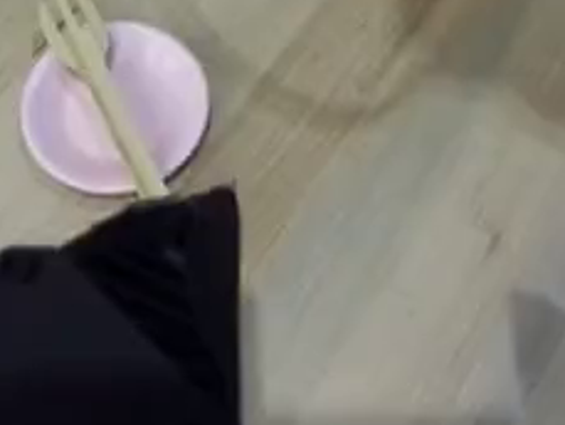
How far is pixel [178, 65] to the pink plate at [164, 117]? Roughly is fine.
24 millimeters

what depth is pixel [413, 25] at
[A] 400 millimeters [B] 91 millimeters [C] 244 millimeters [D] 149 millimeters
[A]

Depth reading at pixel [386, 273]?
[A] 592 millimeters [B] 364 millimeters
[B]

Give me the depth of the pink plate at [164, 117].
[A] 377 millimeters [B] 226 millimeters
[A]

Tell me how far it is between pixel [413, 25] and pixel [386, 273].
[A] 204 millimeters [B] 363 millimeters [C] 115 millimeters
[C]

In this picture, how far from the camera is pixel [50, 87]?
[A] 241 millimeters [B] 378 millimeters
[B]

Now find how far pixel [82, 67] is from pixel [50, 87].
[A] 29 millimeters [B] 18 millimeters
[B]

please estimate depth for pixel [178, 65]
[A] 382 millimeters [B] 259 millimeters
[A]

